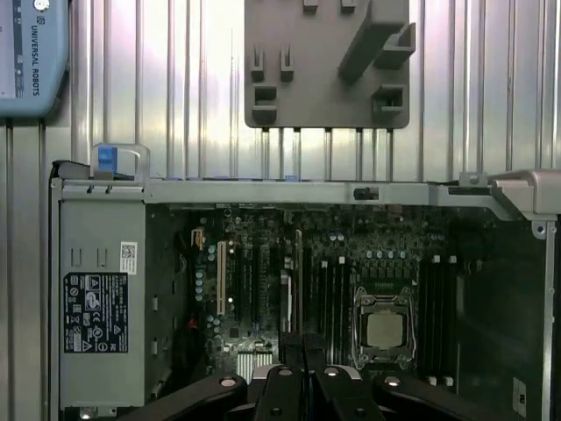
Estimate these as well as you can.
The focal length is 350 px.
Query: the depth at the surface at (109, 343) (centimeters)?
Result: The z-distance from the camera to the surface at (109, 343) is 27.2 centimeters.
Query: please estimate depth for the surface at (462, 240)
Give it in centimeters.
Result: The surface at (462, 240) sits 41.6 centimeters from the camera.
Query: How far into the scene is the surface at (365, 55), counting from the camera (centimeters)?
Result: The camera sees the surface at (365, 55) at a depth of 37.2 centimeters.
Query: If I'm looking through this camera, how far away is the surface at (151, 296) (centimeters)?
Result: Looking through the camera, the surface at (151, 296) is about 28.8 centimeters away.
